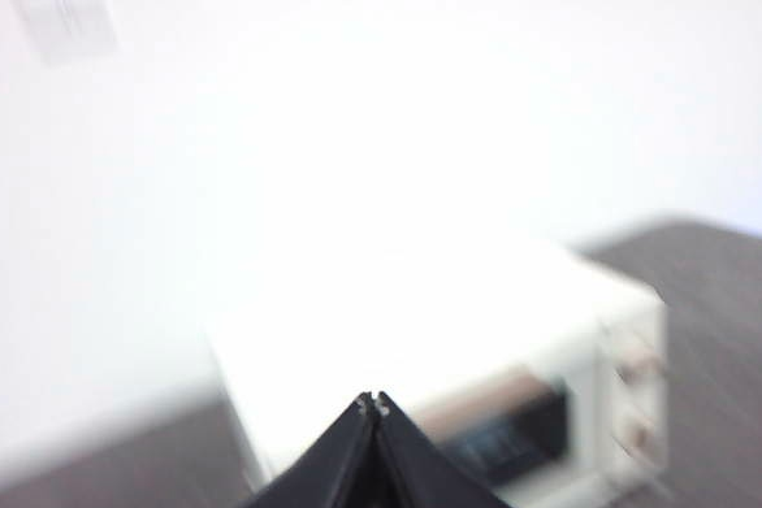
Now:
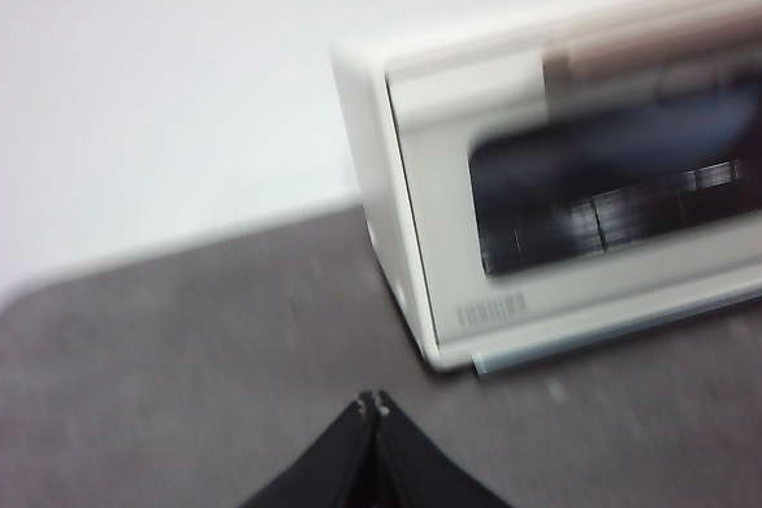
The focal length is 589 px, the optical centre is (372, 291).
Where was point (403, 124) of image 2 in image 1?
hidden
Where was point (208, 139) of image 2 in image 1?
[85, 364]
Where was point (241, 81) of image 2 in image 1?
[116, 313]
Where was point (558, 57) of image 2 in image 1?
hidden
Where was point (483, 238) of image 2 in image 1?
out of view
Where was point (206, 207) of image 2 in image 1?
[82, 422]
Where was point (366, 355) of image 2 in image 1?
out of view
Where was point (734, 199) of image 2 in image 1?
[502, 480]
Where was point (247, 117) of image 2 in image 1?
[123, 342]
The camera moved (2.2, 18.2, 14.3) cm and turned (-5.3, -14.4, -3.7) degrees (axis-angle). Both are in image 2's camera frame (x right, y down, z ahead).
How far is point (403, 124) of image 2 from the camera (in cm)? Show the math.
Match in image 1: hidden, so can't triangulate
Depth by eye ≈ 28.9 cm
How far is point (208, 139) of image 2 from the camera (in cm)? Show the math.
Match in image 1: (85, 364)
Lens distortion: small
Corrected for the turn = (85, 364) rotated by (5.3, 14.4, 3.7) degrees = (250, 293)
Parallax in y = 293 - 139 = 154 px
Pixels from centre = 293 - 291 = 2 px
Depth = (focal length · move down - pixels from centre · move ahead) / parallax = (589 · 18.2 - 2 · 14.3) / 154 = (10719.8 - 28.6) / 154 = 10691.2 / 154 = 69.4 cm
